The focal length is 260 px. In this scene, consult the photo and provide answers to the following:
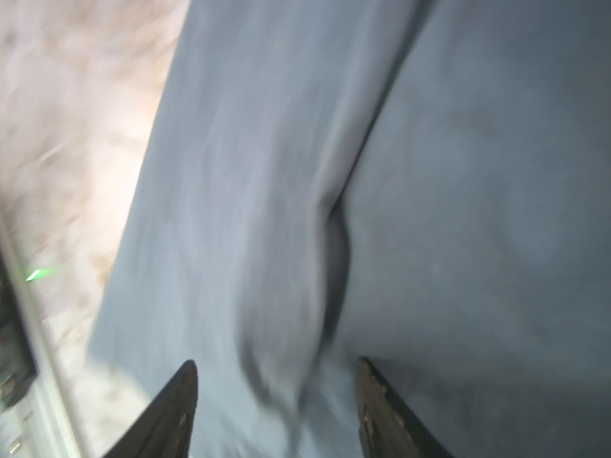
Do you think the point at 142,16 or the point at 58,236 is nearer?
the point at 142,16

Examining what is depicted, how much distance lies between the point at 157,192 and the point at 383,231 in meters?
0.12

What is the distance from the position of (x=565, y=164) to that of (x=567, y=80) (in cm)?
2.2

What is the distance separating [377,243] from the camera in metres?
0.10

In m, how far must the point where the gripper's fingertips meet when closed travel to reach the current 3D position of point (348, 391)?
0.03

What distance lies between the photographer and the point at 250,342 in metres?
0.11

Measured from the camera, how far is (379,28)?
9.1 centimetres

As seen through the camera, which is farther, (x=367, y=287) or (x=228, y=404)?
(x=228, y=404)

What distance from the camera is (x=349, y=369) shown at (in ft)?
0.33

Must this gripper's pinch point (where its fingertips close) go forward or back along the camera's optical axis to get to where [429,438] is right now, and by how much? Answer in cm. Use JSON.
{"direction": "back", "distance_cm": 2.9}

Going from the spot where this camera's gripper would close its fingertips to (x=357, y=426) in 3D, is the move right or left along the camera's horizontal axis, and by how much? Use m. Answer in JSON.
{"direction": "right", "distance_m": 0.031}

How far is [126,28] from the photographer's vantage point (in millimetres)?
151

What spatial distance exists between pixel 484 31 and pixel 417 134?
1.27 inches

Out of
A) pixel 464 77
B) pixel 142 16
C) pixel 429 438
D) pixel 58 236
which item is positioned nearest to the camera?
pixel 429 438

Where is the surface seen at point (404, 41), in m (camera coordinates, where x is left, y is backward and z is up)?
(-0.033, -0.090, 0.059)

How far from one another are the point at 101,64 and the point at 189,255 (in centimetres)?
14.8

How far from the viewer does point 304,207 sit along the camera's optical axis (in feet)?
0.34

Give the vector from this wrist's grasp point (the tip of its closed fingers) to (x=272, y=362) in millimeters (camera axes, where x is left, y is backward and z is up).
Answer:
(3, -17, -5)

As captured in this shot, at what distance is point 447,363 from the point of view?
3.52 inches

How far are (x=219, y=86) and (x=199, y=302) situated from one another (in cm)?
10.1

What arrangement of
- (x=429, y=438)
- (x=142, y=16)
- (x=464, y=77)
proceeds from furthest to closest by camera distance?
1. (x=142, y=16)
2. (x=464, y=77)
3. (x=429, y=438)

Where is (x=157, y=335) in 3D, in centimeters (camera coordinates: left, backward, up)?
(8.7, -14.1, -5.8)

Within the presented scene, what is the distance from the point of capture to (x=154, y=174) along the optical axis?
141 mm

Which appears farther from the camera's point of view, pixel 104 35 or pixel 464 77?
pixel 104 35

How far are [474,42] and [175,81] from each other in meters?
0.14

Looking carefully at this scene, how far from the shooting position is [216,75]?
0.401ft

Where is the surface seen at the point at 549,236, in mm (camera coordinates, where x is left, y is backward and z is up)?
(-67, -80, -2)
